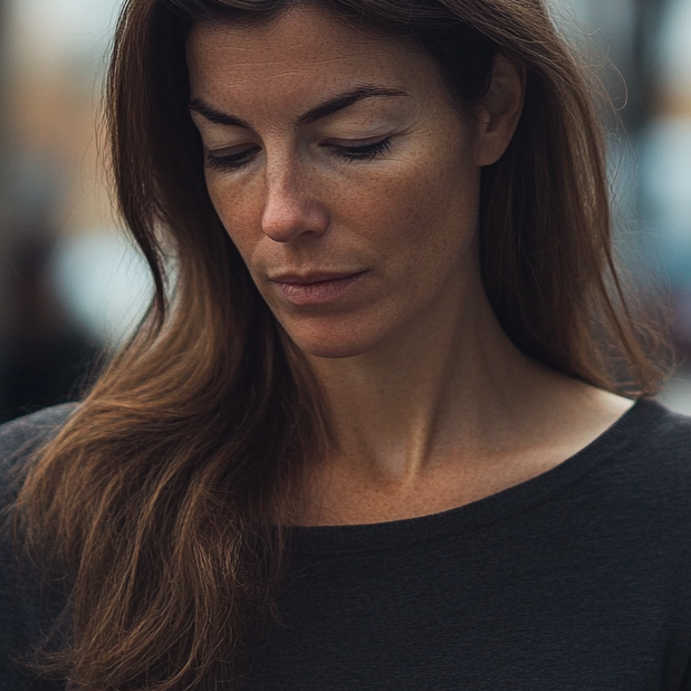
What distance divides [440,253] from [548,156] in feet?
1.00

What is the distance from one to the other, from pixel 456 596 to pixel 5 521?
58 centimetres

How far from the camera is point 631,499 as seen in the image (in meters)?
2.19

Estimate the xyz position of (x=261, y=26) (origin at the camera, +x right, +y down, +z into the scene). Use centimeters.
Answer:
(-10, -37, 197)

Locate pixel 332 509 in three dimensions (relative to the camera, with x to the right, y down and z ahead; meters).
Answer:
(-0.02, 0.21, 2.17)

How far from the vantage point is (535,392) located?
2350 mm

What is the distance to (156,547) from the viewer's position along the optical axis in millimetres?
2122

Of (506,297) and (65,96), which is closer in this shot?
(506,297)

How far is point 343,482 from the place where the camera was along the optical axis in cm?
221

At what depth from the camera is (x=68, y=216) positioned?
16.0 ft

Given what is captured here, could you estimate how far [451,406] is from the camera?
7.50ft

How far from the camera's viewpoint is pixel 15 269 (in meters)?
5.46

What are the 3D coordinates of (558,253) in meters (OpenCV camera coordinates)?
(0.30, -0.13, 2.36)

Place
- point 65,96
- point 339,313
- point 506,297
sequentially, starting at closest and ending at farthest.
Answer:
point 339,313 < point 506,297 < point 65,96

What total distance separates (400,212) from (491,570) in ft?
1.54

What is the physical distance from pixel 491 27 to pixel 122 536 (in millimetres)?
784

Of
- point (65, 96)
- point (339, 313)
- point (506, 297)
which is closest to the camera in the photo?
point (339, 313)

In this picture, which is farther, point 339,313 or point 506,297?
point 506,297

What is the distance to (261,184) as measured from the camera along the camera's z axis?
2.00 m

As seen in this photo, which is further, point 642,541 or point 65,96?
point 65,96

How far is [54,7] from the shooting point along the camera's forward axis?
823 inches

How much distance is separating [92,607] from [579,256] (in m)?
0.85

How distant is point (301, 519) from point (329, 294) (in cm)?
32
